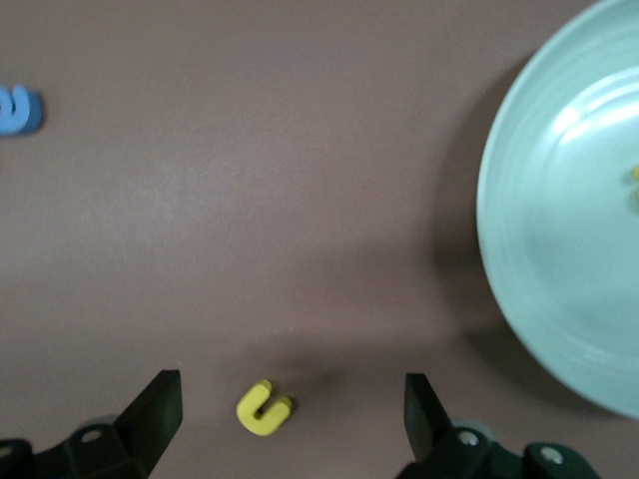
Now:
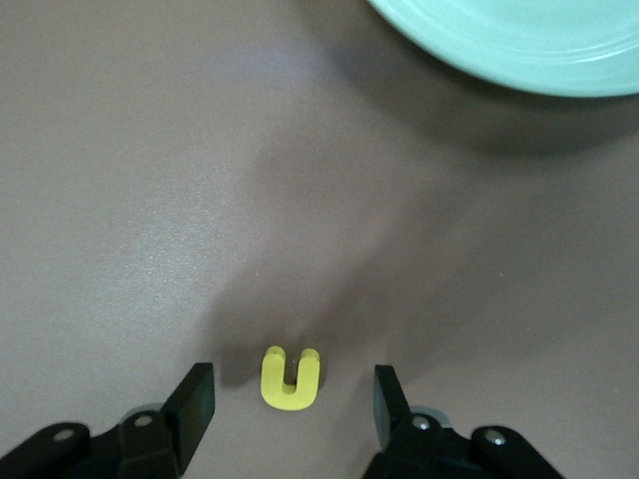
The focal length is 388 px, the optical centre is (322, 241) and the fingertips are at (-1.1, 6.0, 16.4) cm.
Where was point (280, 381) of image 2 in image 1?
[255, 407]
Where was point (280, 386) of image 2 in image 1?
[253, 411]
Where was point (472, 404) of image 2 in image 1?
out of view
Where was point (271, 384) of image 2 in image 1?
[246, 407]
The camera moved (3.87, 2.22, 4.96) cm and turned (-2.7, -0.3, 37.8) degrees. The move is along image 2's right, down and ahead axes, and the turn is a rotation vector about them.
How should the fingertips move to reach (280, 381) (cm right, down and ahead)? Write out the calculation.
Match in image 1: (255, 407)
Lens distortion: small
Corrected for the turn = (255, 407) rotated by (2.7, 0.3, -37.8) degrees = (366, 392)
Parallax in x = 366 − 280 = 86 px
Pixels from centre = 366 − 322 = 44 px
Depth = (focal length × move right − pixels from centre × move ahead) ÷ parallax = (388 × 3.87 − 44 × 4.96) ÷ 86 = (1501.56 − 218.24) ÷ 86 = 1283.32 ÷ 86 = 14.9 cm
Right of the camera = (x − centre x) × depth ÷ focal length = (280 − 322) × 14.9 ÷ 388 = -1.6 cm
Down from the camera = (y − centre y) × depth ÷ focal length = (381 − 241) × 14.9 ÷ 388 = 5.4 cm
From the fingertips = (right, down, depth) − fingertips = (-1.6, 5.4, 14.9) − (-1.1, 6.0, 16.4) = (-0.5, -0.6, -1.5) cm
Would closing now pinch that exact spot? yes
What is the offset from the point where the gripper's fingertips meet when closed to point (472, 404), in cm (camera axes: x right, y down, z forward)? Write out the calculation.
Match in image 1: out of view, so can't triangulate
Estimated depth ≈ 16.7 cm
Right of the camera ≈ 6.6 cm
Down from the camera ≈ 7.1 cm
From the fingertips = (right, down, depth) − fingertips = (6.6, 7.1, 16.7) − (-1.1, 6.0, 16.4) = (7.7, 1.1, 0.3) cm
Would closing now pinch that exact spot? no
